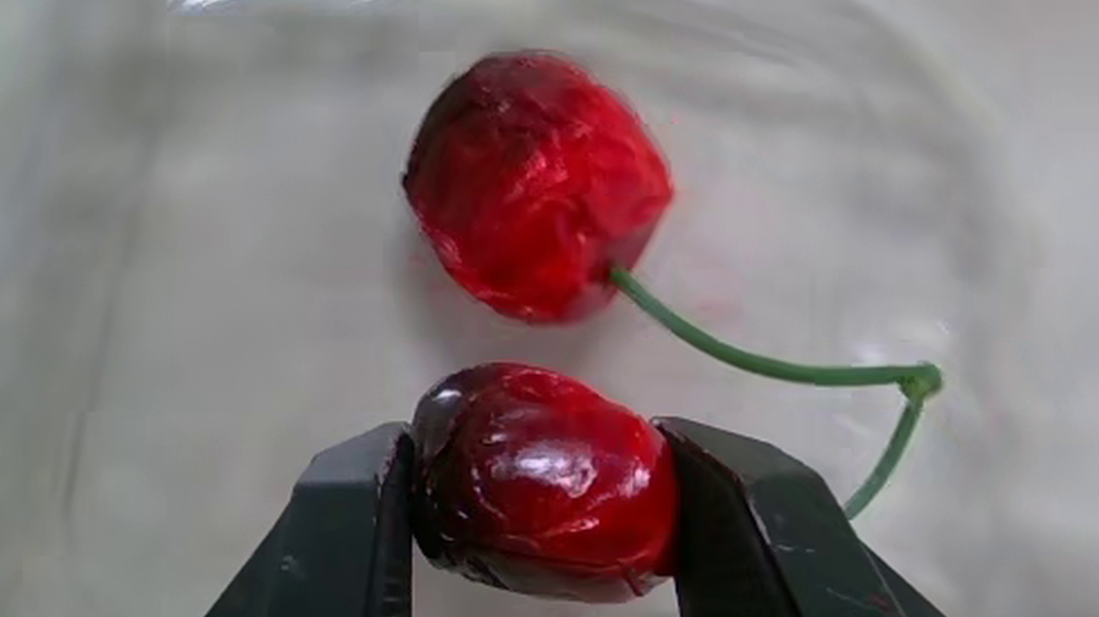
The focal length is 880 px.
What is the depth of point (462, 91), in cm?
11.0
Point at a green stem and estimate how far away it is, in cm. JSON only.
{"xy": [917, 381], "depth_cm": 13.0}
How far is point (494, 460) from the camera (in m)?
0.087
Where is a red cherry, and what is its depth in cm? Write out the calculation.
Location: (537, 179)
Edges: (428, 114), (636, 257)
Apparent size = √((636 - 428)² + (257 - 114)²) = 252 px
Real size ≈ 3.2 cm
Depth = focal length × real size / apparent size = 880 × 3.2 / 252 = 11.2 cm
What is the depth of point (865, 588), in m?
0.066
